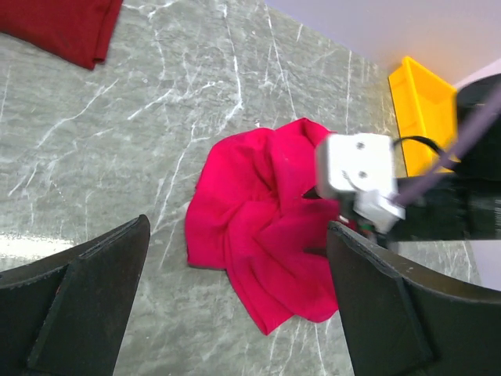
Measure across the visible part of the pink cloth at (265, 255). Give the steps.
Physical size ~ 26.7 cm
Edges: (249, 131), (275, 328)
Size in pixels = sqrt((275 - 249)**2 + (328 - 131)**2) = 199 px
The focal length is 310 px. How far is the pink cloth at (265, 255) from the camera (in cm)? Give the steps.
Distance = focal length * physical size / size in pixels = 310 * 26.7 / 199 = 41.6 cm
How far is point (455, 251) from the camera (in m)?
0.682
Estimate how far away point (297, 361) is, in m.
0.392
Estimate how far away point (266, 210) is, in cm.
40.4
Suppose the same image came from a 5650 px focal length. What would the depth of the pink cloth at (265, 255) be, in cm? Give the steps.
Distance = focal length * physical size / size in pixels = 5650 * 26.7 / 199 = 758.1 cm
